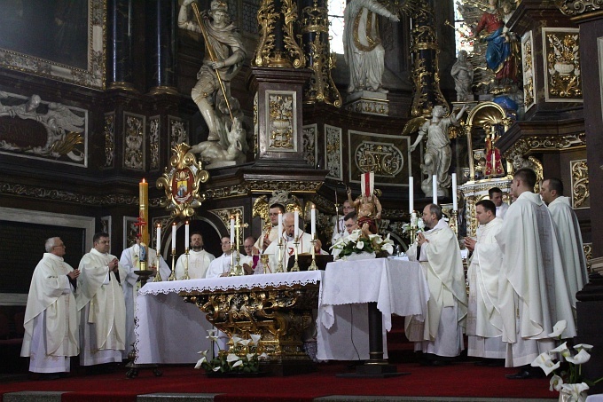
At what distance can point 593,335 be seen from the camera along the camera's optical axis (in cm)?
625

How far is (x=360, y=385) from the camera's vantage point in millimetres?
7582

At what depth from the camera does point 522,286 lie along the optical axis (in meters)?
7.79

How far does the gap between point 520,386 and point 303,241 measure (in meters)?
4.17

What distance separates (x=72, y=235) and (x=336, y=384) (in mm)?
8487

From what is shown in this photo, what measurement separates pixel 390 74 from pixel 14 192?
7.68 metres

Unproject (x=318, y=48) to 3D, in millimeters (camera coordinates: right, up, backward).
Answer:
(315, 2778, -16766)

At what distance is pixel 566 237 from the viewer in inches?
319

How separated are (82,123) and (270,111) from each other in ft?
10.8

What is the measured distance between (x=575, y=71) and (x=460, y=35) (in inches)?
286

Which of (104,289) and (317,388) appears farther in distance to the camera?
(104,289)

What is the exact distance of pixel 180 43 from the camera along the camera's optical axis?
1702cm

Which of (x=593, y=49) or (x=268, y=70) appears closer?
(x=593, y=49)

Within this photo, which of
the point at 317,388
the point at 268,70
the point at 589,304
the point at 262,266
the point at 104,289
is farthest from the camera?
the point at 268,70

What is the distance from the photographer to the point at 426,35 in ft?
58.1

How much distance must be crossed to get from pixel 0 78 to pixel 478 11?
29.7 feet

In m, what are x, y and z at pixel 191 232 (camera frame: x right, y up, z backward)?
(-1.87, -0.54, -15.62)

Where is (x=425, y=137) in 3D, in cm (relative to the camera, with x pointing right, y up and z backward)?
(230, 117, -1712)

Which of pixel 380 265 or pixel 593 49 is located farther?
pixel 380 265

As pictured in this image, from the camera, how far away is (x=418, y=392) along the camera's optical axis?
6703mm

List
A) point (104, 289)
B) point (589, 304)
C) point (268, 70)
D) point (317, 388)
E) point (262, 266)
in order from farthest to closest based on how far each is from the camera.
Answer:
point (268, 70) > point (104, 289) > point (262, 266) > point (317, 388) > point (589, 304)

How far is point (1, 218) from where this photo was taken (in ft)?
46.1

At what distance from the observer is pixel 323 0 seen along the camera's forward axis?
17.0m
